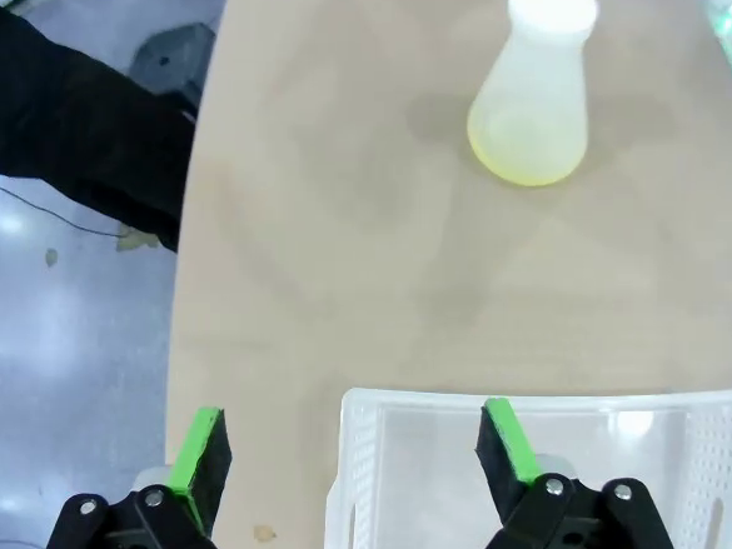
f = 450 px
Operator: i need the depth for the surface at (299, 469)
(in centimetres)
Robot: It's roughly 34.1 cm from the lens.
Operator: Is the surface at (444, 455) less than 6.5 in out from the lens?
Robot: No.
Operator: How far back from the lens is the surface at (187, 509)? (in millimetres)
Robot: The depth is 95 mm.
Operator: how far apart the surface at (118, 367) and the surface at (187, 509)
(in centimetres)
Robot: ~158.3 cm
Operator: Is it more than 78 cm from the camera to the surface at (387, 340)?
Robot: No.
